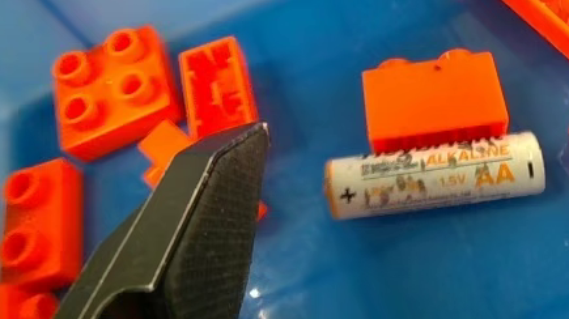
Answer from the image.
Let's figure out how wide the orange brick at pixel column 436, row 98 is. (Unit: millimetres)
23 millimetres

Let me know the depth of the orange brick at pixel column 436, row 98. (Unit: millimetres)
135 millimetres

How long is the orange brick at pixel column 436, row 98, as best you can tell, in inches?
1.4 inches

